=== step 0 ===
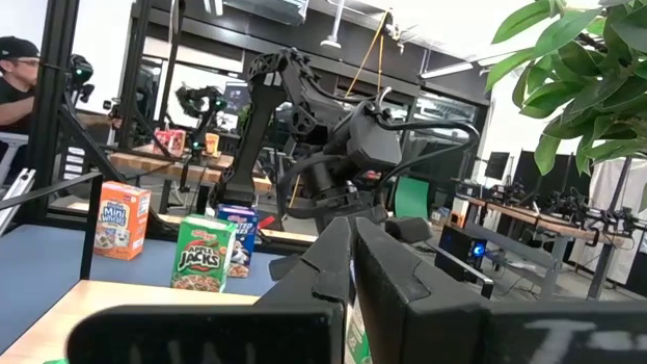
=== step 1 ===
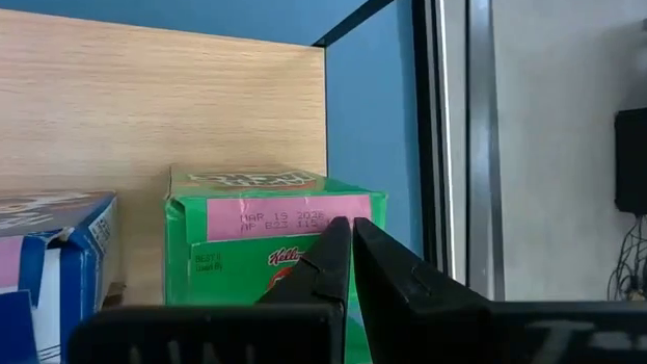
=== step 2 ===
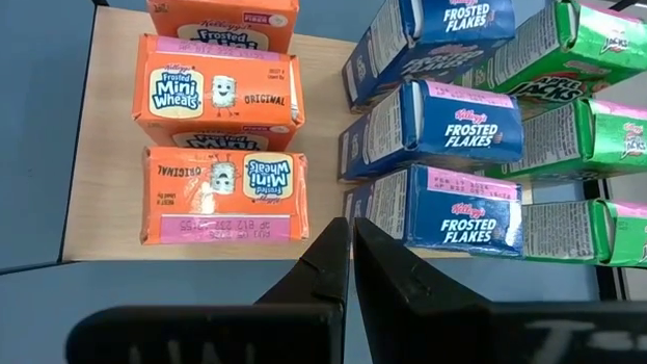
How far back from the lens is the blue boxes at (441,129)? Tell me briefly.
Somewhere near 0.17 metres.
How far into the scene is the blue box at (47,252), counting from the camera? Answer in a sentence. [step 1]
The depth is 0.08 metres.
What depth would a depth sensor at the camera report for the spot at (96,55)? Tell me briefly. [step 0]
About 3.53 metres from the camera.
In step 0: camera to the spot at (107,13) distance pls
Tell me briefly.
3.55 metres from the camera.
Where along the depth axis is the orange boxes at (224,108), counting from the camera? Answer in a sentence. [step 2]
It's roughly 0.15 metres from the lens.
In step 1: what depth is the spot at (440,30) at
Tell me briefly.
Around 0.31 metres.
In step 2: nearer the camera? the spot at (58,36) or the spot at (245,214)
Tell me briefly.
Looks like the spot at (245,214).
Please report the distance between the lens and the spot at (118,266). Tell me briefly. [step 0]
0.55 metres or so.
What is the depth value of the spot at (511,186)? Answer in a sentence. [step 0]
That's 3.59 metres.
